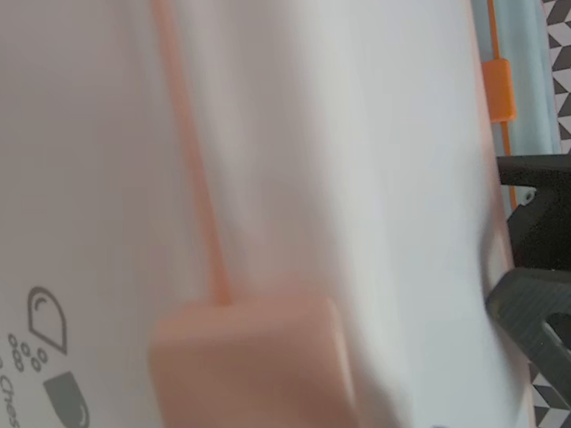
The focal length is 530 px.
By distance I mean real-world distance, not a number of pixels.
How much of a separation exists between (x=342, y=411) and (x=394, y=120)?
5.4cm

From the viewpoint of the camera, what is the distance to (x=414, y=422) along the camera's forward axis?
11.8cm

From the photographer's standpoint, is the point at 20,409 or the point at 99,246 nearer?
the point at 99,246

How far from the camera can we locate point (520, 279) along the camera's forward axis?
191mm

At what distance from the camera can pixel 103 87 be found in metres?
0.106

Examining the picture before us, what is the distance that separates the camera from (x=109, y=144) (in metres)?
0.111

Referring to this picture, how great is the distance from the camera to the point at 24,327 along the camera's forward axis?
149 millimetres

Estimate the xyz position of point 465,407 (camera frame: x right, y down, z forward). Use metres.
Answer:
(0.040, 0.043, 0.154)

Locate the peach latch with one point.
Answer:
(259, 400)

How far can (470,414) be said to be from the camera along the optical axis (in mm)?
160

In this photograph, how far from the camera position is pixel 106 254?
4.83 inches

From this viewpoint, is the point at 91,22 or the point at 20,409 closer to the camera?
the point at 91,22

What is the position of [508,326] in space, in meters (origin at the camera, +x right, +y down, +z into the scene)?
(0.064, 0.030, 0.195)

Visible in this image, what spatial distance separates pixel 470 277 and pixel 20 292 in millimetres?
127

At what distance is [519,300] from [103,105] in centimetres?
14.2

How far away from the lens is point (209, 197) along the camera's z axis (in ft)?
0.334

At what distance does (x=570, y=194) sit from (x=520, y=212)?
2.1 centimetres

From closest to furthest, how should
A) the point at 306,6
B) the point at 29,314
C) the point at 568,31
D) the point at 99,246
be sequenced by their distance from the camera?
1. the point at 306,6
2. the point at 99,246
3. the point at 29,314
4. the point at 568,31
